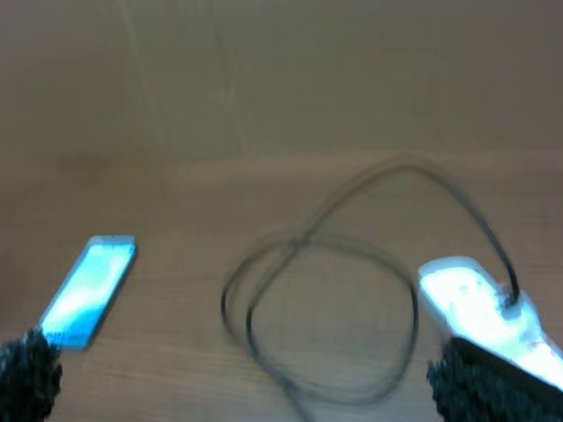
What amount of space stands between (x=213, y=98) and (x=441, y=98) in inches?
13.78

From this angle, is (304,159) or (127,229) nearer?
(127,229)

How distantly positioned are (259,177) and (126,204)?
0.722 ft

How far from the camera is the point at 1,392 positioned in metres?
0.069

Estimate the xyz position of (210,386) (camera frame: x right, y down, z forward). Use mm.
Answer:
(-69, 169, 372)

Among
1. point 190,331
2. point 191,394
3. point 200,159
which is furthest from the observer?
point 200,159

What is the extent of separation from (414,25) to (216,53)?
283mm

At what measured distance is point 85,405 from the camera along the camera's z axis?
367 mm

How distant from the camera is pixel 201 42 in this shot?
1.907 ft

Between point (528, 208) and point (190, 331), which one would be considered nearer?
point (190, 331)

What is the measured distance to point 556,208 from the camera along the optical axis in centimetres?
50.6

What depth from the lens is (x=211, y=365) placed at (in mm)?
388

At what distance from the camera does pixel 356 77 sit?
59.3cm

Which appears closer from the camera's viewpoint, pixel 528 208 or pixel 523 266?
pixel 523 266

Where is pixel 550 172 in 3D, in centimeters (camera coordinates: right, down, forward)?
(36.5, -5.3, 56.1)

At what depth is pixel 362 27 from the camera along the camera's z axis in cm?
54.9

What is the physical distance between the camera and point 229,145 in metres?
0.690

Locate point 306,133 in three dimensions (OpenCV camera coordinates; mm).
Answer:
(41, -129, 659)

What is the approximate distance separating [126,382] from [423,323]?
303 millimetres

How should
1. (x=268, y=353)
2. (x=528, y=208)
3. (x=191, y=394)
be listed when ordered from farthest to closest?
(x=528, y=208) > (x=268, y=353) > (x=191, y=394)

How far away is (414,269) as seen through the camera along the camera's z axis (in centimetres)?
45.6

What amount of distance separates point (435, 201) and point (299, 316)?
0.835 feet

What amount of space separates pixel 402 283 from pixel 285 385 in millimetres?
171
